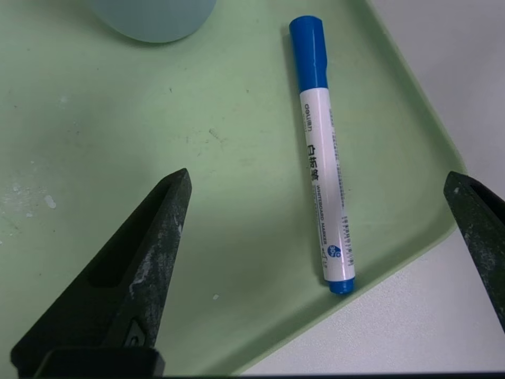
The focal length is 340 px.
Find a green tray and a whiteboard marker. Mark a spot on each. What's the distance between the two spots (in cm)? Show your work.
Green tray: pixel (86, 132), depth ≈ 17.7 cm
Whiteboard marker: pixel (322, 159), depth ≈ 17.4 cm
Offset across the image ≈ 12.4 cm
Depth offset = 17.7 - 17.4 = 0.3 cm
Straight-line distance = √(offset across the image² + depth offset²) = √(12.4² + 0.3²) = 12.4 cm
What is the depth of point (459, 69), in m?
0.199
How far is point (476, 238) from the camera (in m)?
0.102
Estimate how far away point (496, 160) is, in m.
0.199
